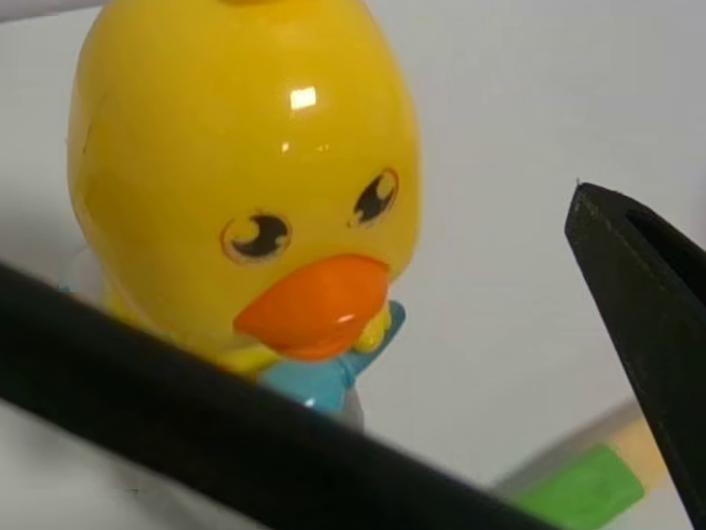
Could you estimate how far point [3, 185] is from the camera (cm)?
21.8 cm.
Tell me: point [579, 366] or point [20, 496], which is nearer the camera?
Point [20, 496].
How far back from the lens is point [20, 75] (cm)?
24.2 cm.
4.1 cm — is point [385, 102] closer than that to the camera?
Nope.
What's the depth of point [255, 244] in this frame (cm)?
9.9 cm.
